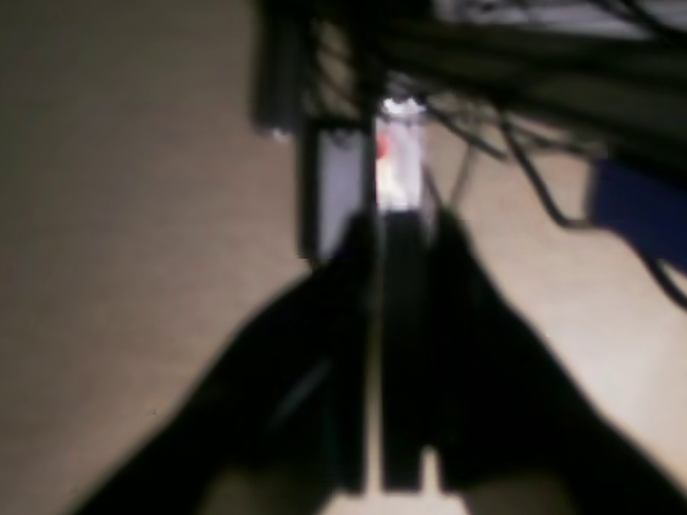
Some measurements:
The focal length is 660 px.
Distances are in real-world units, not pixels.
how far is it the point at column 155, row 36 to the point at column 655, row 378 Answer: I'd say 1019 mm.
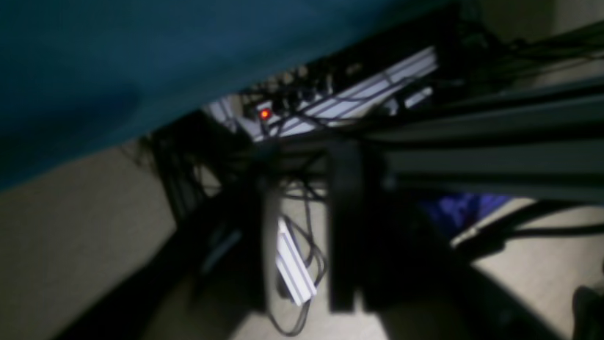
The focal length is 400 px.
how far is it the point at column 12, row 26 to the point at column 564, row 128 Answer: I'd say 264 mm.
